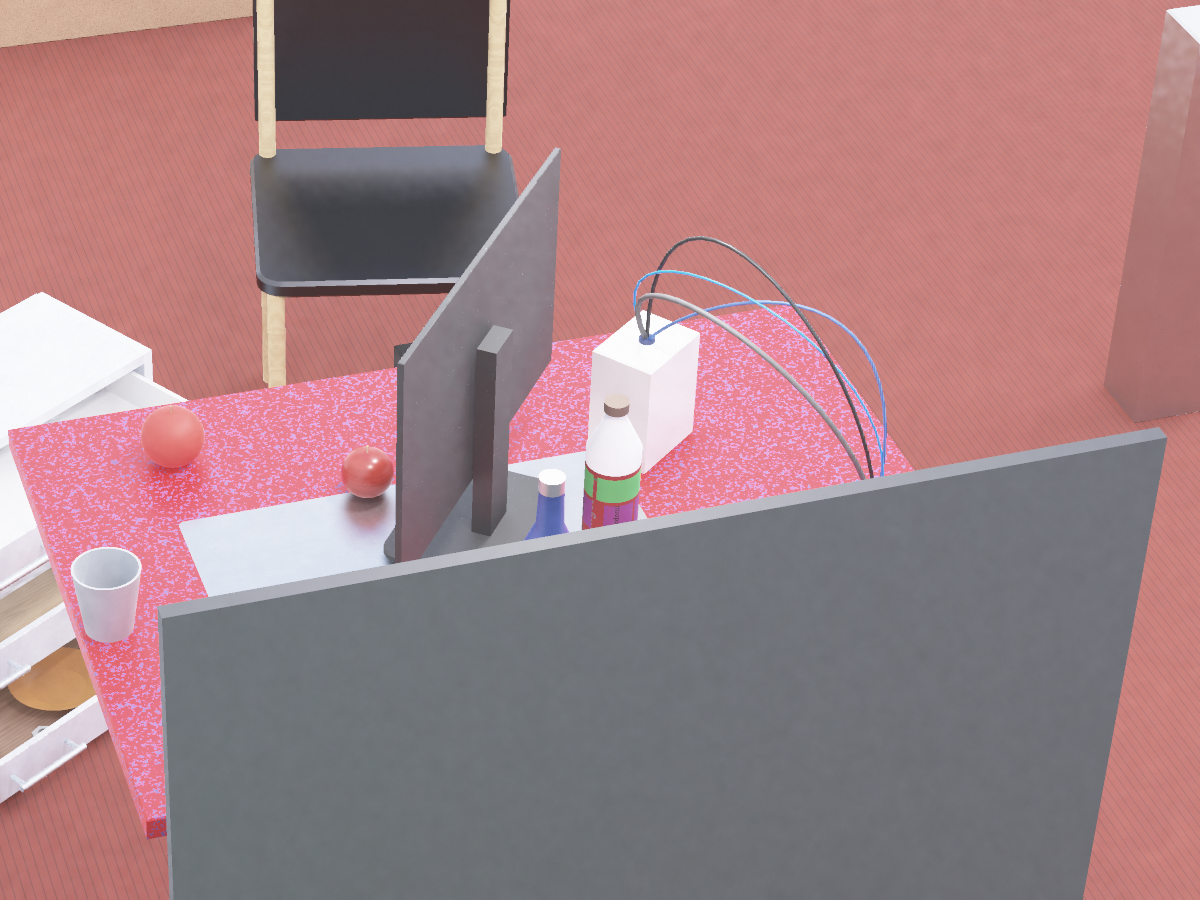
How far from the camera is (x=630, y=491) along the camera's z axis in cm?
391.0

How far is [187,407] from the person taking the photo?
164.65 inches

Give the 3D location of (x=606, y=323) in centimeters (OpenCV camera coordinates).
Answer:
(1.2, -23.0, 592.0)

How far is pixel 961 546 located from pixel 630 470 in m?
0.54

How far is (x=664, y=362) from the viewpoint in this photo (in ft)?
13.26

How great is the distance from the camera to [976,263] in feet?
20.16

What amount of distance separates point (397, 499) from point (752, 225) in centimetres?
262.5

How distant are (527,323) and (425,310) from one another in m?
1.94

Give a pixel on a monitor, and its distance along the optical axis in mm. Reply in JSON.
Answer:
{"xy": [477, 389], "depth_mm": 3855}

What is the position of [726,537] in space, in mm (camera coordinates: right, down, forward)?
(131, 90, 3363)

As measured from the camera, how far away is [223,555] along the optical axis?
12.914ft

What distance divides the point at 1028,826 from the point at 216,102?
319.7 centimetres

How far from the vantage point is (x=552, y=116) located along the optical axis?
6.51 meters

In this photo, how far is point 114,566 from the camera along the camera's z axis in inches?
149.86

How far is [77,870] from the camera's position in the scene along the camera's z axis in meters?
4.70

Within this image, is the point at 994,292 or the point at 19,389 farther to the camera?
the point at 994,292

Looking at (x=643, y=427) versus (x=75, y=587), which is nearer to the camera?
(x=75, y=587)

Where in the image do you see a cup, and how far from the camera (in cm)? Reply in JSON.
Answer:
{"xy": [107, 592], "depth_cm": 373.6}

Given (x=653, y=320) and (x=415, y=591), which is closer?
(x=415, y=591)
